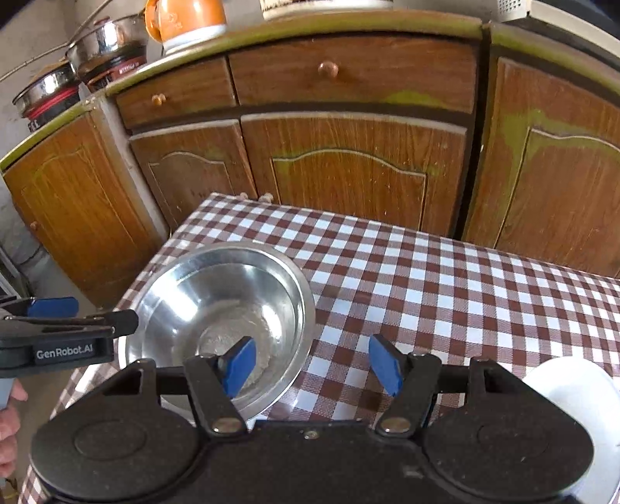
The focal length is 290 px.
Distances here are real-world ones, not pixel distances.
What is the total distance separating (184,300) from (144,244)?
2.263 ft

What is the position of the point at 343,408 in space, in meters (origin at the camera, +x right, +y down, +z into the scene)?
(0.025, 0.103, 0.201)

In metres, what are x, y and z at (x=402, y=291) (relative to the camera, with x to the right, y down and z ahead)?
(0.088, 0.019, 0.266)

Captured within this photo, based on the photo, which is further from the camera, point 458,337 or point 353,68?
point 353,68

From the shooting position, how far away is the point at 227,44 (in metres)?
0.34

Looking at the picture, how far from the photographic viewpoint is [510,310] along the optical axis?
233 mm

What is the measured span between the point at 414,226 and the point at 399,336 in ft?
0.94

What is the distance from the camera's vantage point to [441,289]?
0.857ft

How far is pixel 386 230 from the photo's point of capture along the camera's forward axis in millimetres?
346

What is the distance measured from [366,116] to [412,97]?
0.07 meters

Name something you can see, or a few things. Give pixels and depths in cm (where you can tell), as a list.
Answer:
- white dish (577, 391)
- orange kettle (186, 19)
- metal bowl (217, 310): 26.9 cm

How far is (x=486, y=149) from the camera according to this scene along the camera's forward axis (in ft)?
1.03

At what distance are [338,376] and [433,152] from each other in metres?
0.33

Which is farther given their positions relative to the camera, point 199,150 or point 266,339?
point 199,150

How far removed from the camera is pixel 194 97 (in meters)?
0.44

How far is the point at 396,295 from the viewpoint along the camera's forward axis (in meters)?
0.26

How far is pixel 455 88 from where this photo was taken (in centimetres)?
27.9

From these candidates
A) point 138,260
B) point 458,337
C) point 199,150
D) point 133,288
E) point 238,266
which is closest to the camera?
point 458,337
